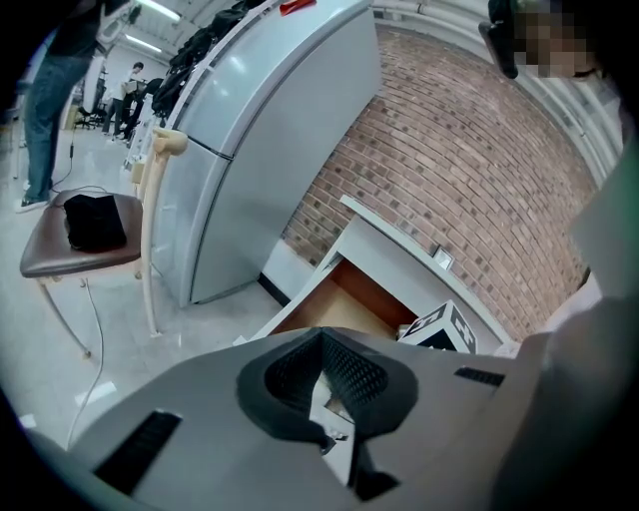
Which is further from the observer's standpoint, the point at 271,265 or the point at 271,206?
the point at 271,265

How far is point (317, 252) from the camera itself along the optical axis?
2.940ft

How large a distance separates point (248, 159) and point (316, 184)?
0.51 metres

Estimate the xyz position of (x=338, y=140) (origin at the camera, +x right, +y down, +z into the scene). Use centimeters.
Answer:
(11.2, -61.0, 68.3)

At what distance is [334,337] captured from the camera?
0.297ft

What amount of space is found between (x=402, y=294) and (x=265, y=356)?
26.7cm

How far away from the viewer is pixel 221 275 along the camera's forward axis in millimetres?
654

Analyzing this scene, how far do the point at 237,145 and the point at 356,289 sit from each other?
1.727 ft

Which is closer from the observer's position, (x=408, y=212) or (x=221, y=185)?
(x=221, y=185)

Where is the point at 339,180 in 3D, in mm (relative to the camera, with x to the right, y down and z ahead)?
(124, -420, 789)

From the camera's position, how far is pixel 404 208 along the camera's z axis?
68.7 cm

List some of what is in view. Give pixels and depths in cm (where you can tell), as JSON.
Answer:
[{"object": "grey refrigerator", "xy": [260, 150], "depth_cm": 40.6}, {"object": "brick wall", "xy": [470, 171]}]

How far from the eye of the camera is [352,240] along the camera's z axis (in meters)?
0.28

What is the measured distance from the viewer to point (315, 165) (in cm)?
69.1

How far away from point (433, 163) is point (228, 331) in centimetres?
134.4

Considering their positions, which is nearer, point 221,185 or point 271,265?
point 221,185

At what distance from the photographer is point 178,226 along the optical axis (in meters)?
0.41

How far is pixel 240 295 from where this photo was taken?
83.1 centimetres
